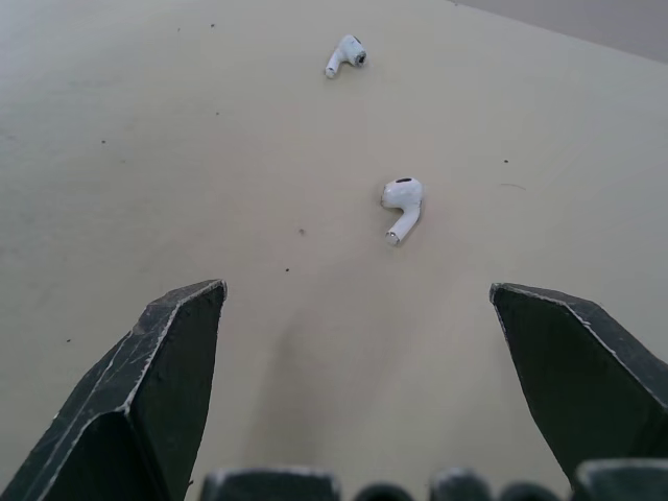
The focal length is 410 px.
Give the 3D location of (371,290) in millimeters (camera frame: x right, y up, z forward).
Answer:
(12, -13, 143)

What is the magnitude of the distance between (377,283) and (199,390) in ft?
0.26

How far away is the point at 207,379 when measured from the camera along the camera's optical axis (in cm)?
8.6

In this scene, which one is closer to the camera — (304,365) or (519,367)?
(519,367)

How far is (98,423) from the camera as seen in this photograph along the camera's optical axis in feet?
0.18

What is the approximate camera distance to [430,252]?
0.15 metres

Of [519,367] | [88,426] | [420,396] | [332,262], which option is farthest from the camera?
[332,262]

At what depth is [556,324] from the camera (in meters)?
0.08

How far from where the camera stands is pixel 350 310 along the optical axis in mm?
138

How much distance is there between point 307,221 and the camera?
6.30 inches

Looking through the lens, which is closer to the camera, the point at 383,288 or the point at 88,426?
the point at 88,426

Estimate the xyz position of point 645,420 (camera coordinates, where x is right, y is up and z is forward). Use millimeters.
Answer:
(46, -25, 59)

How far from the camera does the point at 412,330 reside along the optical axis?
0.13 metres

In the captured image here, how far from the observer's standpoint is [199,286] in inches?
3.67

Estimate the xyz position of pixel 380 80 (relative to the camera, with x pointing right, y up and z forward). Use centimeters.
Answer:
(2.4, 9.2, 21.8)

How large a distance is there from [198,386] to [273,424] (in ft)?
0.14

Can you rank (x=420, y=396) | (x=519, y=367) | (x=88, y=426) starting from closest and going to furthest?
(x=88, y=426) → (x=519, y=367) → (x=420, y=396)

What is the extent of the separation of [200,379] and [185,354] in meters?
0.01

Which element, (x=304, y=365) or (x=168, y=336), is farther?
(x=304, y=365)

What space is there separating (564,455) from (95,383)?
0.272ft

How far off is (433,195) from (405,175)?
0.60 inches

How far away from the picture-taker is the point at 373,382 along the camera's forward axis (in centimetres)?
12.3

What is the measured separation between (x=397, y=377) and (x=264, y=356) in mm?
41
